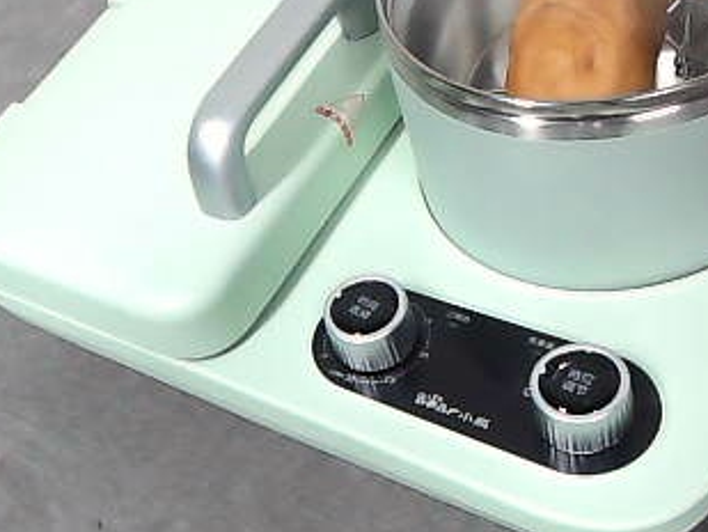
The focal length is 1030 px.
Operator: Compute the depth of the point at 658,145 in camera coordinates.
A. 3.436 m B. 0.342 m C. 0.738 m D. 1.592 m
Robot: B.
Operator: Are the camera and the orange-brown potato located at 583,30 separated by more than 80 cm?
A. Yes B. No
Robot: B.
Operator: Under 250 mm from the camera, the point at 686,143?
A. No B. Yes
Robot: A.
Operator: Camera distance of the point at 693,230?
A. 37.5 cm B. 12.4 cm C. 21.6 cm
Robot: A.
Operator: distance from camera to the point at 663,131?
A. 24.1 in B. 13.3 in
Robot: B.
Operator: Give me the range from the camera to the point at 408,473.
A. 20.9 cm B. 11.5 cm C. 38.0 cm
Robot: C.
